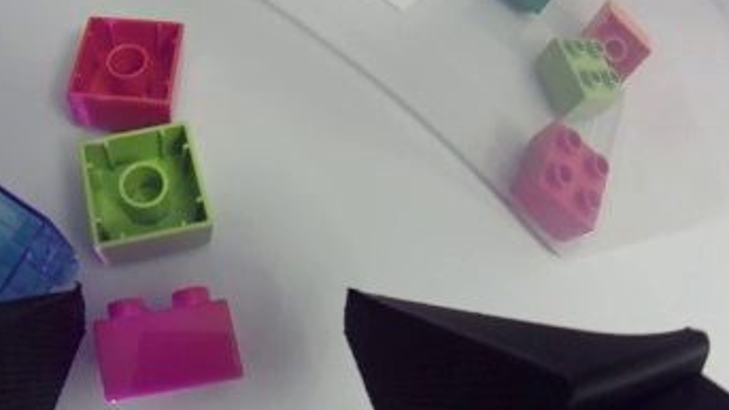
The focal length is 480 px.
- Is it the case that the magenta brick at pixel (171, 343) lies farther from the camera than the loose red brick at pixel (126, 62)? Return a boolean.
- false
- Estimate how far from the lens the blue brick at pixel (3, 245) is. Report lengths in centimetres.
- Looks like 9.0 cm.
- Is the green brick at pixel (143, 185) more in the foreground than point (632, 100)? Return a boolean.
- true
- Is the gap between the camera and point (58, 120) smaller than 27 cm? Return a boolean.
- true
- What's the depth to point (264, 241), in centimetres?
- That's 14.6 cm.
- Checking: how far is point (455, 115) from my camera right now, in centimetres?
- Its depth is about 18.9 cm.
